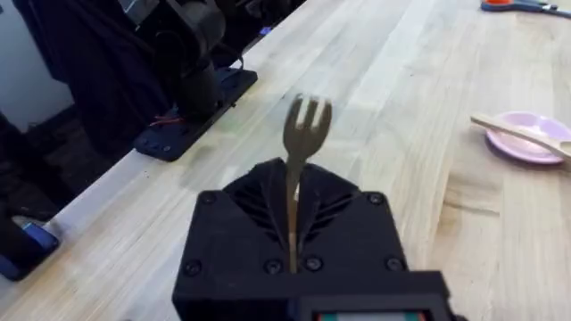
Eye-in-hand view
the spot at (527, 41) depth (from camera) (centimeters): 49
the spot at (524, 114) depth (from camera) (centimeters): 35
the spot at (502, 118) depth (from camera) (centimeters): 36
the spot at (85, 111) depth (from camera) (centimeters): 127
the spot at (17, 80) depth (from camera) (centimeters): 160
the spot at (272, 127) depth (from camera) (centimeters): 41
